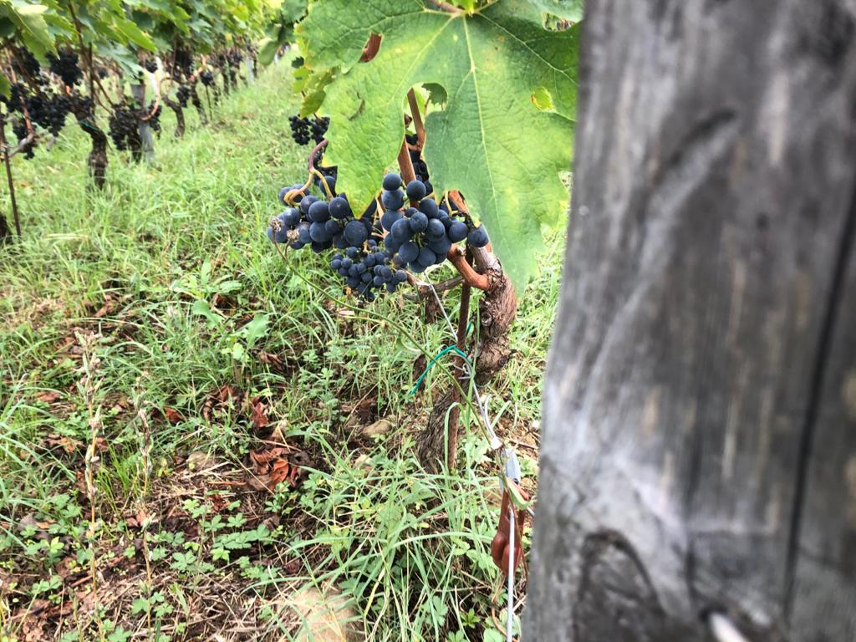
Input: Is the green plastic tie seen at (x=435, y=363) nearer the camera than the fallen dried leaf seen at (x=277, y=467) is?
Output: yep
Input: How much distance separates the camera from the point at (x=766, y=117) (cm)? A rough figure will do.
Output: Somewhere near 30 cm.
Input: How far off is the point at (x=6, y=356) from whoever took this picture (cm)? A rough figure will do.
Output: I'd estimate 129 cm.
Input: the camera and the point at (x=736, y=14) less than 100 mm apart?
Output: nope
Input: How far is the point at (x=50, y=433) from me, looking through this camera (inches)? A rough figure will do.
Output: About 46 in from the camera.
